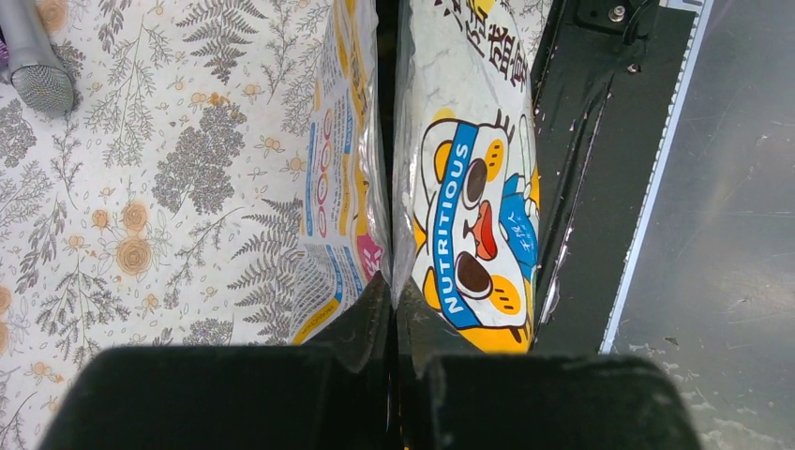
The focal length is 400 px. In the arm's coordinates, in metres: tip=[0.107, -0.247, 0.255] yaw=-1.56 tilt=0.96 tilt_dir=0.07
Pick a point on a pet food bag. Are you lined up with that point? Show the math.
Pet food bag: pixel (465, 196)
Spot straight below the gripper: (417, 270)
Error right in the image ≈ 0.030 m
Error up in the image ≈ 0.039 m
Image right, in the arm's axes = (cos(yaw), sin(yaw)) = (cos(-1.56), sin(-1.56)) = (0.011, -1.000)
Image up, in the arm's axes = (-sin(yaw), cos(yaw)) = (1.000, 0.011)
Move = error right * image right + error up * image up = 0.030 * (0.011, -1.000) + 0.039 * (1.000, 0.011) = (0.039, -0.030) m
New position = tip + move = (0.107, -0.247) + (0.039, -0.030) = (0.146, -0.277) m
Length of the move = sqrt(0.039^2 + (-0.030)^2) = 0.049 m
Lined up (within 0.02 m)? 0.049 >= 0.02, so no
